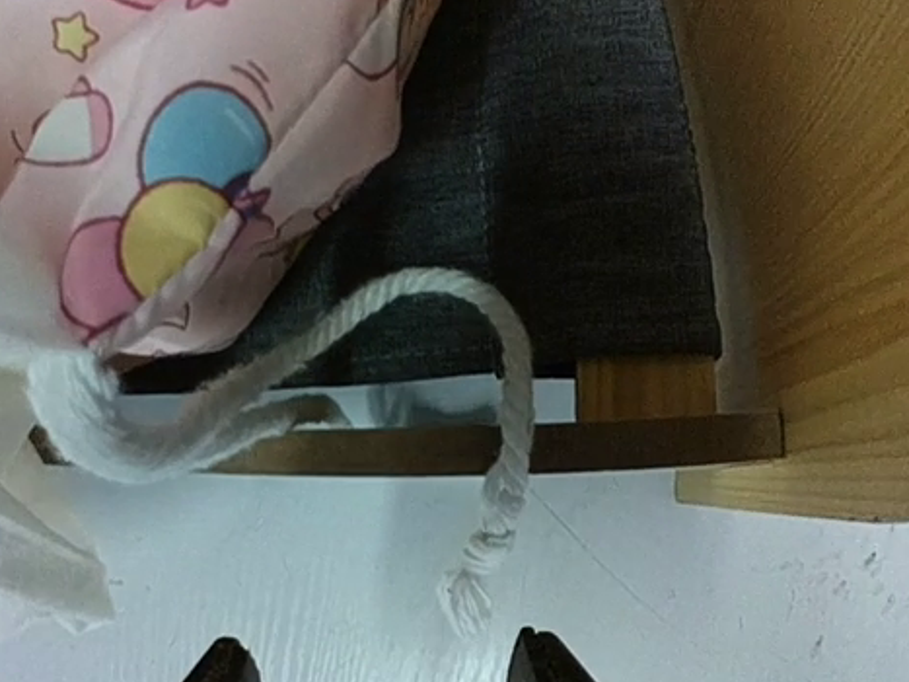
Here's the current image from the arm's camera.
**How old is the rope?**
Can't tell from the photo.

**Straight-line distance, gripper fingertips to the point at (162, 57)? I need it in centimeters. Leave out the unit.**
8.8

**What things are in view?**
A pink cartoon-print fabric, a white rope, dark fabric, wooden pieces, a white surface and two dark gripper tips are in view.

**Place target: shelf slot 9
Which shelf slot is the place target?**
The place target is shelf slot 9.

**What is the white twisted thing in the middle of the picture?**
Rope

